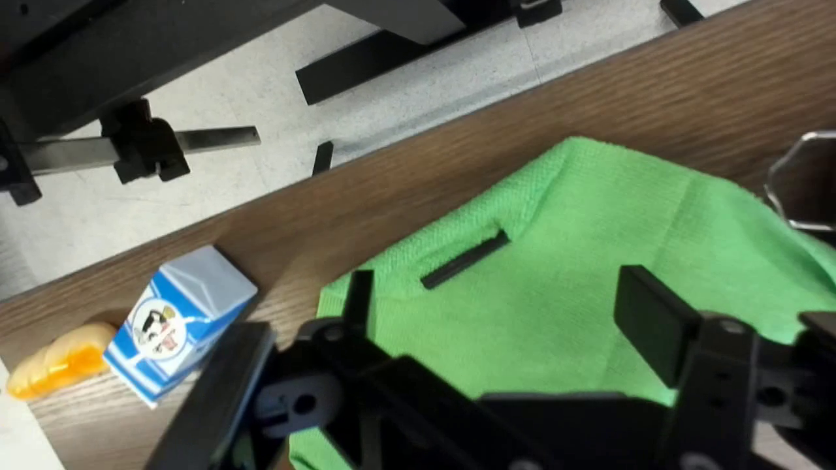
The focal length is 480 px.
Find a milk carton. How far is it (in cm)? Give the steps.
Position in the image: (198, 292)
Edge pixels: (123, 380), (226, 260)
Size in pixels = sqrt((226 - 123)**2 + (380 - 260)**2) = 158 px
True size ~ 8.9 cm
Distance = focal length * true size / size in pixels = 480 * 8.9 / 158 = 27.0 cm
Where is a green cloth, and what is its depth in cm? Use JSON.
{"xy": [602, 207], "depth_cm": 21.7}
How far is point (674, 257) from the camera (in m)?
0.218
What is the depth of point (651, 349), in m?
0.148
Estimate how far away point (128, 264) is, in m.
0.301
